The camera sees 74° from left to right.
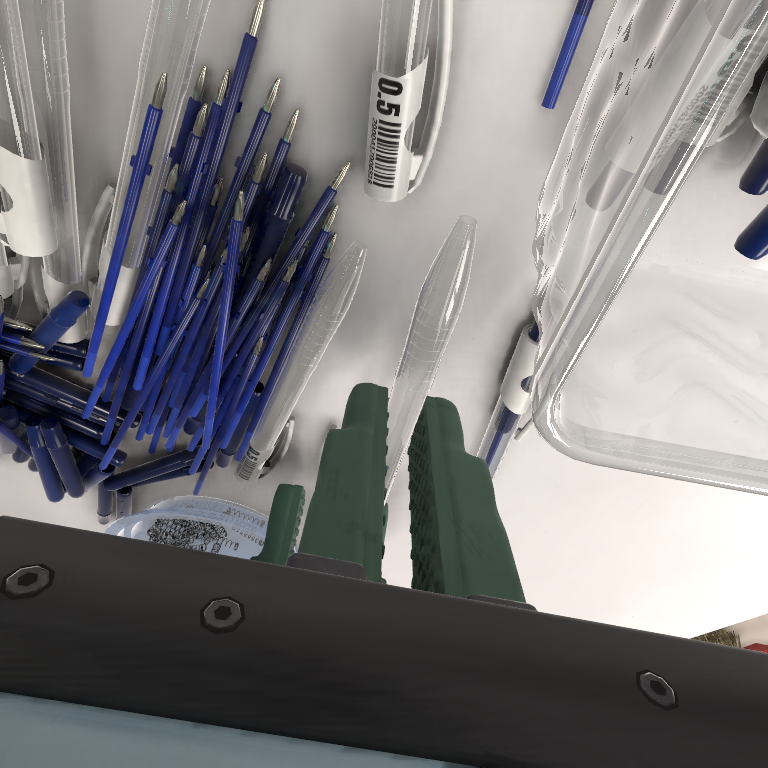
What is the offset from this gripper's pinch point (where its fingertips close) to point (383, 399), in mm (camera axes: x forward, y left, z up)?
(-13, 5, 6)

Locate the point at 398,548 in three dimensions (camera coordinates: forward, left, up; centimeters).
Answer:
(27.2, -0.8, -8.8)

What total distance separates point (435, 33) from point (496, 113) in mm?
21

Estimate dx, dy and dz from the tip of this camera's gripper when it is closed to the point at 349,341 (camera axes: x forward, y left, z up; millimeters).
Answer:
(18, 16, 25)

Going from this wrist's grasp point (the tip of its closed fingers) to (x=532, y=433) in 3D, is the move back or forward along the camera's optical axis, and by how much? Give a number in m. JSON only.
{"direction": "forward", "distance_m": 0.042}

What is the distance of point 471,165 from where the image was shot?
12.5cm

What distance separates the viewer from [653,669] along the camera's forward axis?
2.41 inches

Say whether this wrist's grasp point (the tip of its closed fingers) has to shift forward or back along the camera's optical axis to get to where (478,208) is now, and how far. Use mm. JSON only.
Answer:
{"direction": "back", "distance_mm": 20}

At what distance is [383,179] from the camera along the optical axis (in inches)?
4.66

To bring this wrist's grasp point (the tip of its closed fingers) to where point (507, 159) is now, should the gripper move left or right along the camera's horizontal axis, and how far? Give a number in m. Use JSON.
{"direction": "right", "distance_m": 0.026}

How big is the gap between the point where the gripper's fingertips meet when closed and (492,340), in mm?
41

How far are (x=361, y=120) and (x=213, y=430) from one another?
12.8cm

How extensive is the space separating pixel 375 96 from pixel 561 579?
26.0 centimetres

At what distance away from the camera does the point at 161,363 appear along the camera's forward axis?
17.2 centimetres

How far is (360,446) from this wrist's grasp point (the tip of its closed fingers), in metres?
0.040

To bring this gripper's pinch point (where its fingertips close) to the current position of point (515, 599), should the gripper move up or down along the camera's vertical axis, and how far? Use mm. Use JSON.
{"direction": "down", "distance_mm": 25}

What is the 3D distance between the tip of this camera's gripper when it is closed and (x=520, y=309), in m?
0.050

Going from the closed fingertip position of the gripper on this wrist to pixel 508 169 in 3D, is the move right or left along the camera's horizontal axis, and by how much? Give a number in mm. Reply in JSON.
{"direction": "right", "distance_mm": 26}

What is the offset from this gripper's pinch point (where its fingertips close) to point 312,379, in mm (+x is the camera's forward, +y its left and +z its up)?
(33, 31, 12)

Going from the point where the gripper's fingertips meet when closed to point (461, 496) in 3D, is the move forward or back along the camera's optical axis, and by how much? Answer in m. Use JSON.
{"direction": "back", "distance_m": 0.047}
